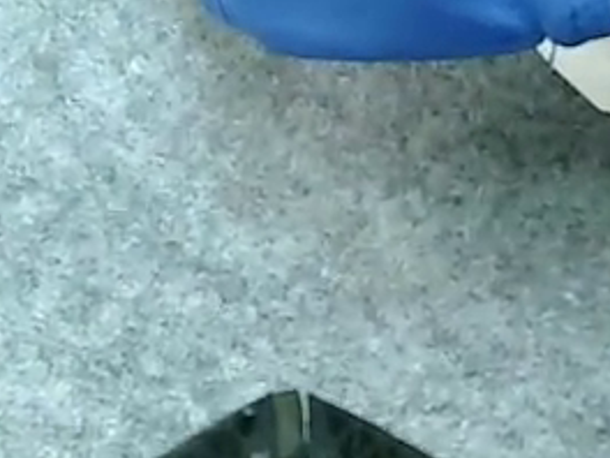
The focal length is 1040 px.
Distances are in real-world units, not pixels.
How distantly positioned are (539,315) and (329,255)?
0.039m

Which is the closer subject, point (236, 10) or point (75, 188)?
point (236, 10)

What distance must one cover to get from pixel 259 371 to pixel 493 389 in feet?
0.142

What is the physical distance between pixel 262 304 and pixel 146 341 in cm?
2.3

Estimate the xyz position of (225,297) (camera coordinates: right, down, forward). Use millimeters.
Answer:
(-14, 12, 190)

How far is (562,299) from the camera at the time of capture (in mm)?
182

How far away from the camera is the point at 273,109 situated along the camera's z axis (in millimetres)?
179

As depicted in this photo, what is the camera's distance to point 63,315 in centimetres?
19.4

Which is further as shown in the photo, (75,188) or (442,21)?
(75,188)

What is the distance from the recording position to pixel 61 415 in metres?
0.200

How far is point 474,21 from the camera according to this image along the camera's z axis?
132mm

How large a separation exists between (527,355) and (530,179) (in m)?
0.033

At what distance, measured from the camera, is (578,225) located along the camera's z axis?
178 millimetres

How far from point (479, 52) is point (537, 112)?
0.038m

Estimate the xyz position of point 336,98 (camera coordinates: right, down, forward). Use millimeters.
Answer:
(5, -22, 177)

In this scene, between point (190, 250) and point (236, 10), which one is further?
point (190, 250)

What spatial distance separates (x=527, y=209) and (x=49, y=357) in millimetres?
92

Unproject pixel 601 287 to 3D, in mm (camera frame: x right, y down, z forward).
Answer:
(52, 10, 181)

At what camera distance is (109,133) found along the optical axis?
18.3 centimetres

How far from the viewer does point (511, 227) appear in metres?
0.180

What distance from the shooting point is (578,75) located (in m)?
0.149
